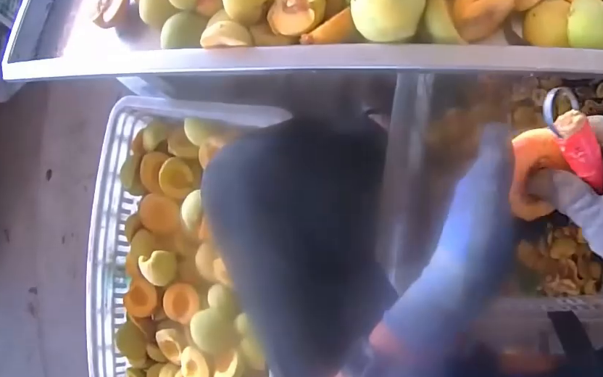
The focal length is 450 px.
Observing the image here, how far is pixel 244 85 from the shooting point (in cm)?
62.0

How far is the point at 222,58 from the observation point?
16.64 inches

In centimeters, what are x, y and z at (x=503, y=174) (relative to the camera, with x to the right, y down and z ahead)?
(12.7, -0.8, 26.2)

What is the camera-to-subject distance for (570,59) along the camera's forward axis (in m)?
0.302

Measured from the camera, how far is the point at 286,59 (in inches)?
15.54

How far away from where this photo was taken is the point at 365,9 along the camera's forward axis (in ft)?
1.115

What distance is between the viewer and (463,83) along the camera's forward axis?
2.399 ft

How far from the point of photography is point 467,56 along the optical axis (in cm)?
33.4

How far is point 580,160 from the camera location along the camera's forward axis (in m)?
0.246

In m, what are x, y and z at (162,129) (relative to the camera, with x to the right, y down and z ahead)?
(-0.236, -0.084, 0.713)

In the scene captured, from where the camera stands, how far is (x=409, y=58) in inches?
13.91
